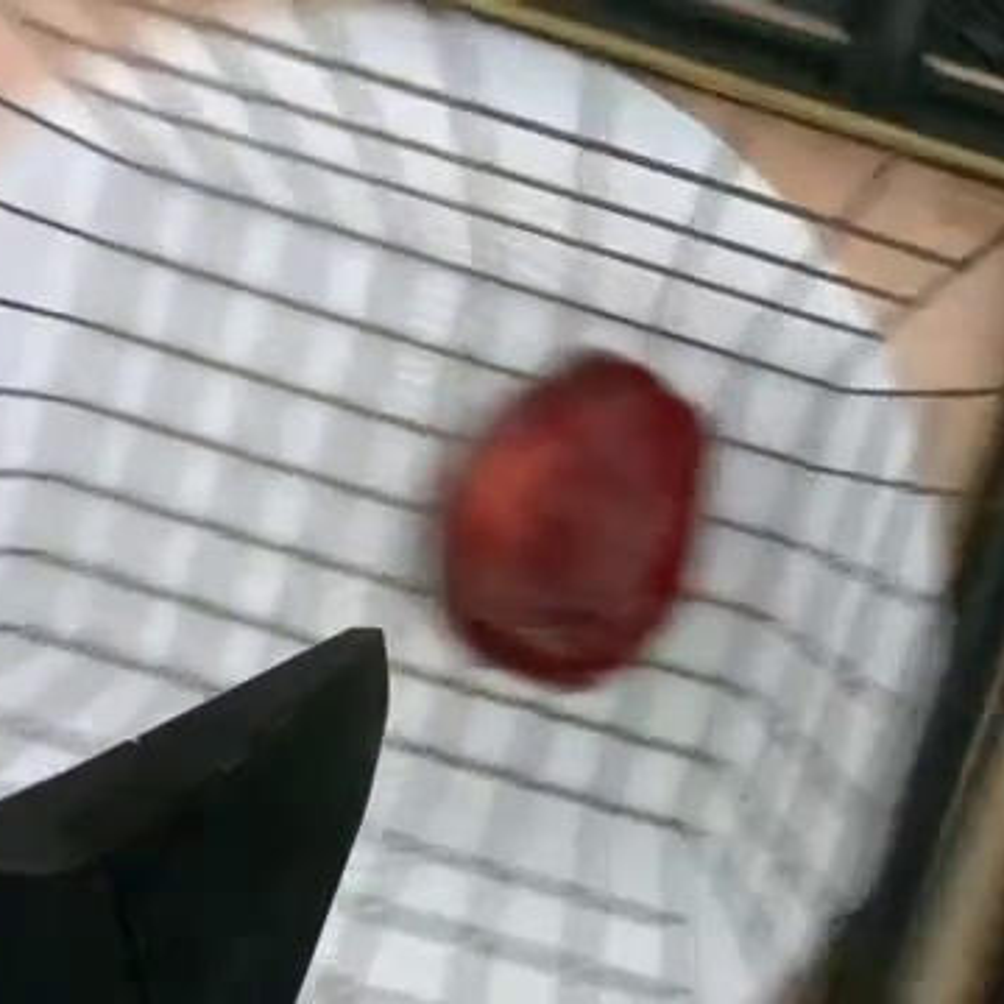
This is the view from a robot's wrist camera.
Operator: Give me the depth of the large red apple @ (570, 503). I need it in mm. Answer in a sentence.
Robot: The large red apple @ (570, 503) has a depth from the camera of 212 millimeters.
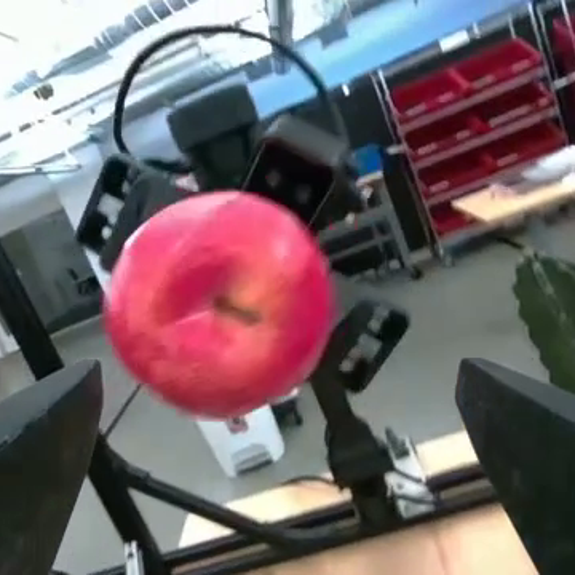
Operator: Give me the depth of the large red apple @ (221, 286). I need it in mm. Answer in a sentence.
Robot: The large red apple @ (221, 286) has a depth from the camera of 160 millimeters.
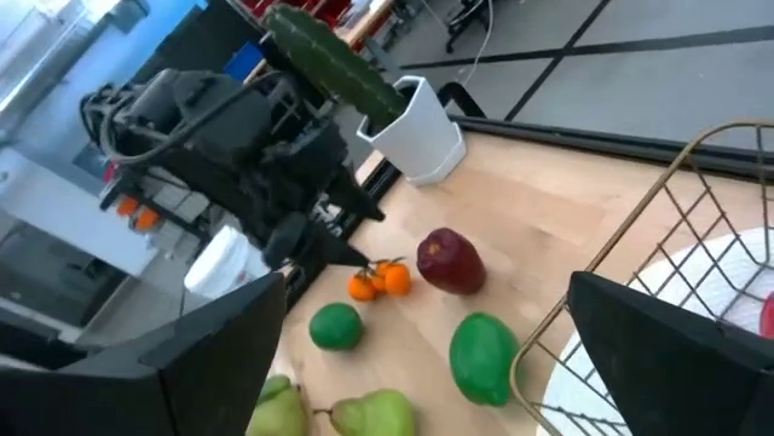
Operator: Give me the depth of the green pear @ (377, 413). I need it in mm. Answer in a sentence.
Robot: The green pear @ (377, 413) has a depth from the camera of 392 millimeters.
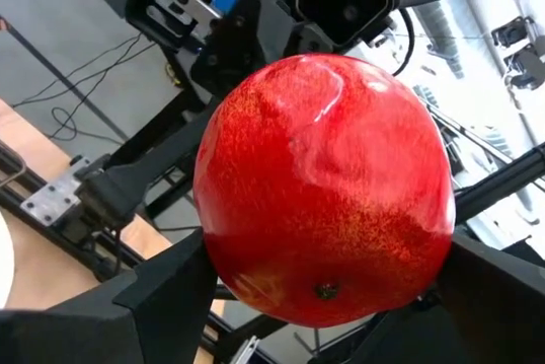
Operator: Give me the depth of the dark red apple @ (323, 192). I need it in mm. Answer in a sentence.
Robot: The dark red apple @ (323, 192) has a depth from the camera of 73 millimeters.
